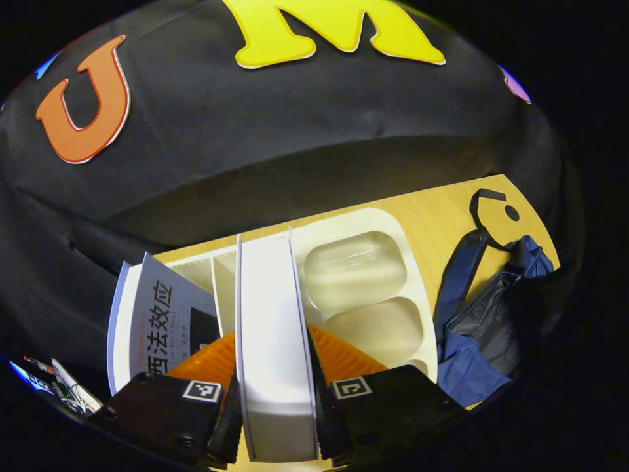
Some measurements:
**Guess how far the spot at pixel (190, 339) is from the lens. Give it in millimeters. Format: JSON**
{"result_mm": 125}

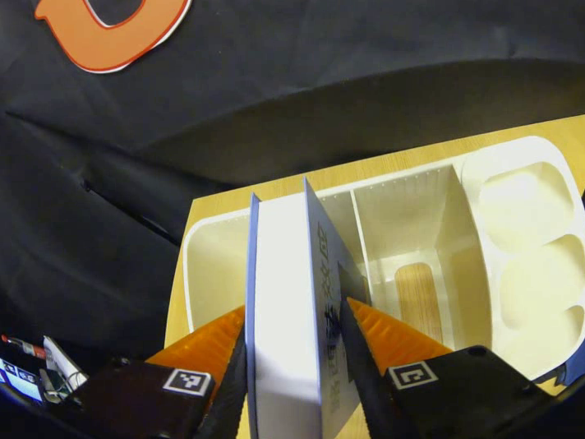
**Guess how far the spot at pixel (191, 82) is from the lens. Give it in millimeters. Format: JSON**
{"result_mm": 283}

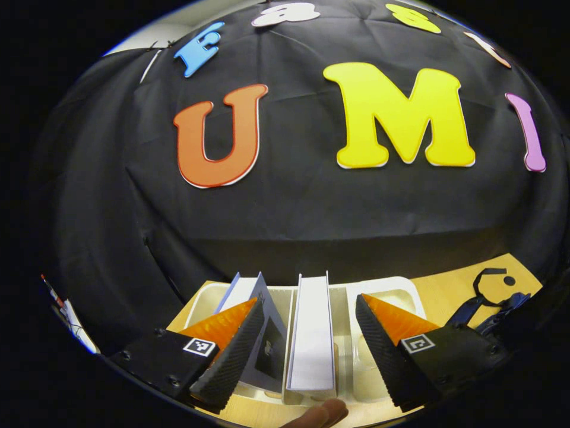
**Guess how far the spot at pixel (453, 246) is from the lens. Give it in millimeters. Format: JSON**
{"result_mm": 333}

